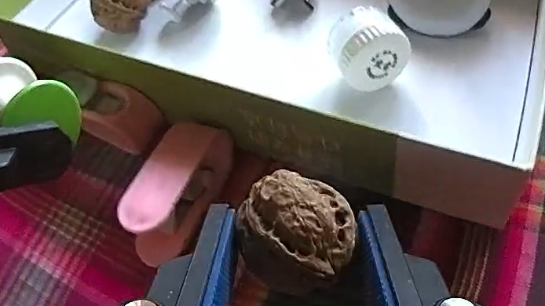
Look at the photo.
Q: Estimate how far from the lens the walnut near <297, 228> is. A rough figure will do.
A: About 10 cm from the camera.
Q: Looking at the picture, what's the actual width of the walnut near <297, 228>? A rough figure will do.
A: Somewhere near 3 cm.
